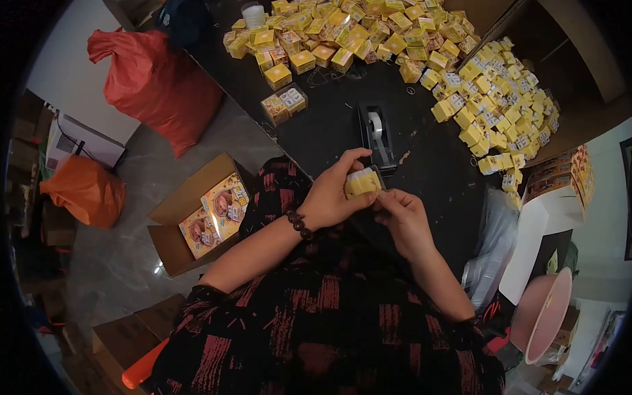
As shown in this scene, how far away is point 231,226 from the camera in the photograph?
0.695 m

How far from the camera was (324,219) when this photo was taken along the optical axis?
1.003 feet

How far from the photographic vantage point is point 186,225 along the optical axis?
2.585 feet

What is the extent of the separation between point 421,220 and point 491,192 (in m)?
0.333

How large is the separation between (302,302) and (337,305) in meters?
0.039

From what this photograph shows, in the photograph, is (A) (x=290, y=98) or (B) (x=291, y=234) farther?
(A) (x=290, y=98)

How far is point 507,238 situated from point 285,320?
0.547m

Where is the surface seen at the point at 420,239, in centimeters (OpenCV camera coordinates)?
(15.1, 6.1, 27.2)

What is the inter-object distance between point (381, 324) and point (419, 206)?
184 millimetres

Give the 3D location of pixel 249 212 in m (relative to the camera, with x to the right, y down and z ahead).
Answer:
(-0.151, 0.034, 0.460)

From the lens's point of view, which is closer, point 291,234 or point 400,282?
point 400,282

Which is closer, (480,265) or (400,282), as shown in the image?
(400,282)

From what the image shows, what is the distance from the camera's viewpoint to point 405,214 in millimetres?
284

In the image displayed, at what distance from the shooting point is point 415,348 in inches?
6.37

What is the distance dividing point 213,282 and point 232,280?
0.038 m

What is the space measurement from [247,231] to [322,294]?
0.279 meters

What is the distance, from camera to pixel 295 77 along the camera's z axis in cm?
45.0

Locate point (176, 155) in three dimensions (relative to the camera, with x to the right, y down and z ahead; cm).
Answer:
(-83.9, -25.0, 103.8)

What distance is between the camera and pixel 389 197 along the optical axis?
0.299 metres

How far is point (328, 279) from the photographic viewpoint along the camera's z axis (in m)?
0.249

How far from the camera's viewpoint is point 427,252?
271mm
